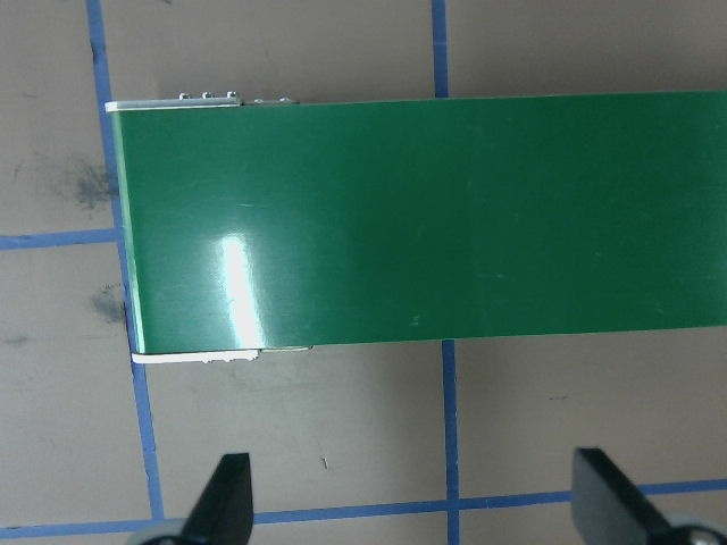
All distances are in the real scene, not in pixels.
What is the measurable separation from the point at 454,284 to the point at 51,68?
32.1 cm

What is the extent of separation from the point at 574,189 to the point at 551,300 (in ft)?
0.233

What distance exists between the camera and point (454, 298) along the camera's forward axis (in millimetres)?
332

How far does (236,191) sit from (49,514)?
321 mm

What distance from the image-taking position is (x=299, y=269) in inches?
12.91

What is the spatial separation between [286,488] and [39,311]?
0.775ft

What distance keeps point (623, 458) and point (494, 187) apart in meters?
0.265

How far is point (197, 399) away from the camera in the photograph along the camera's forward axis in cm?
41.1

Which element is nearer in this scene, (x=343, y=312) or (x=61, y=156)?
(x=343, y=312)

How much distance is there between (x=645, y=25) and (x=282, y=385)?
15.01 inches

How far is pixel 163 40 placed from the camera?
1.217 ft

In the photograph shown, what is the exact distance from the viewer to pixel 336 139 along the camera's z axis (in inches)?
12.51

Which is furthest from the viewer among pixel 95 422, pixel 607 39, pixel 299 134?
pixel 95 422

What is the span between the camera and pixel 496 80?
0.382 metres

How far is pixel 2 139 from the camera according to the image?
37.8cm

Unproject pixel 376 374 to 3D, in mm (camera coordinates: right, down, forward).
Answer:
(5, 82, 413)

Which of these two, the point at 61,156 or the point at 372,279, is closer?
the point at 372,279

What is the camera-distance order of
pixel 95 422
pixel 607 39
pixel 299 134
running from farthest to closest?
pixel 95 422 > pixel 607 39 > pixel 299 134

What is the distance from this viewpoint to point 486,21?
37.6 centimetres

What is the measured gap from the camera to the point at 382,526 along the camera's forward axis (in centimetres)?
43.2

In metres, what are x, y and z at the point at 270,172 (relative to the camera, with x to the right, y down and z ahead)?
(-0.060, -0.059, 0.319)

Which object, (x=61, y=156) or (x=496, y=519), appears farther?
(x=496, y=519)

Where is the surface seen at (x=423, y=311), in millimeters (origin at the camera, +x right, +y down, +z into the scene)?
(34, 27, 332)
